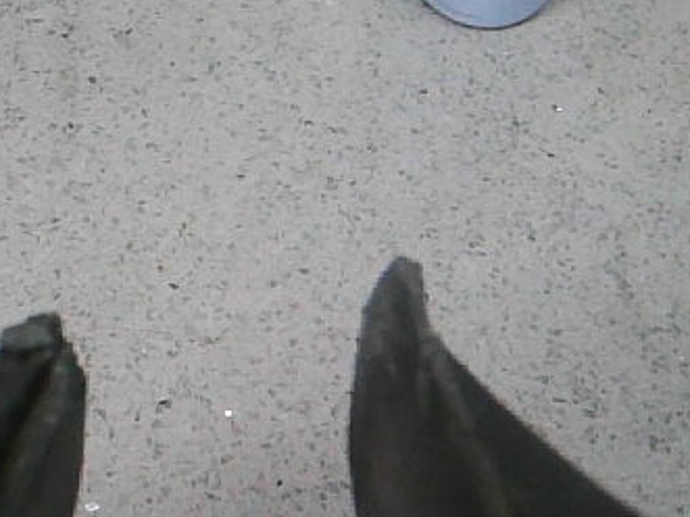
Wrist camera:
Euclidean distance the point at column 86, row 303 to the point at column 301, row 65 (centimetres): 12
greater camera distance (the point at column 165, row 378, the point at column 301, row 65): point at column 301, row 65
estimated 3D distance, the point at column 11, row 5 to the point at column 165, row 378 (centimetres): 16
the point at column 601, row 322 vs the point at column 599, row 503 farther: point at column 601, row 322
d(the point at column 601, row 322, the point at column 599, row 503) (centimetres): 26
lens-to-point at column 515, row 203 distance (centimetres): 35
